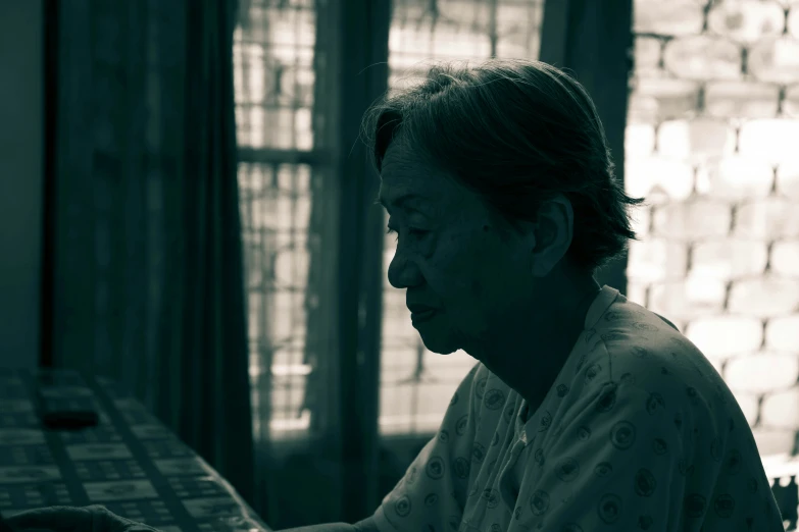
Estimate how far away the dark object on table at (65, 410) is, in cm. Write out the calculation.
Endpoints: (40, 413), (97, 412)
Actual size ≈ 5.7 cm
Size in the image = √((97 - 40)² + (413 - 412)²) = 57 px
Focal length ≈ 2000 px
Depth = focal length · actual size / size in the image = 2000 · 5.7 / 57 = 200.0 cm
